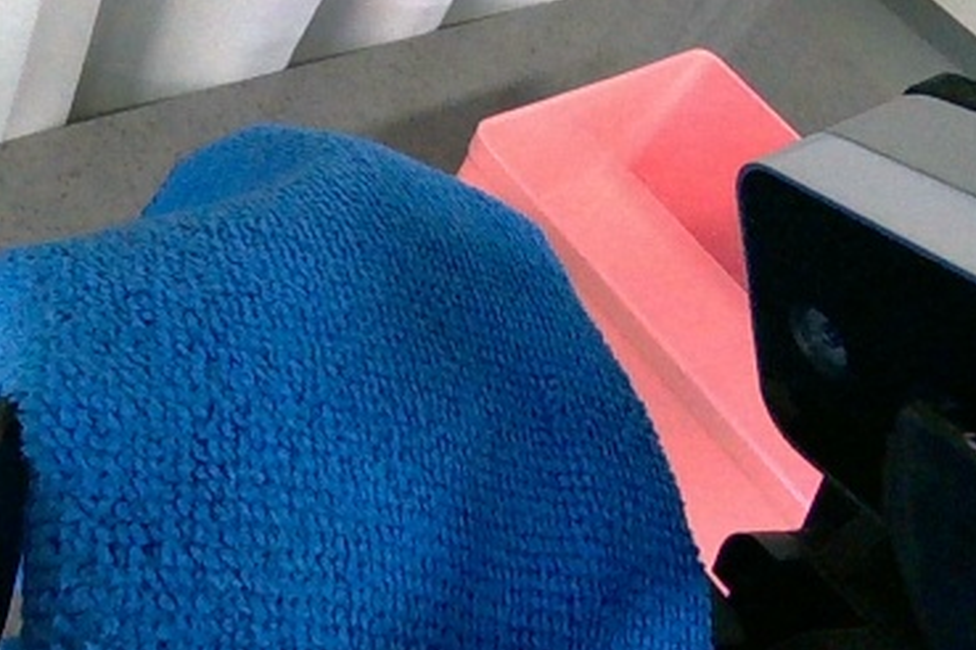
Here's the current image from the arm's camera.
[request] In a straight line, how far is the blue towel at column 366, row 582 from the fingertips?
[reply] From the fingertips, the distance to the blue towel at column 366, row 582 comes to 0.015 m.
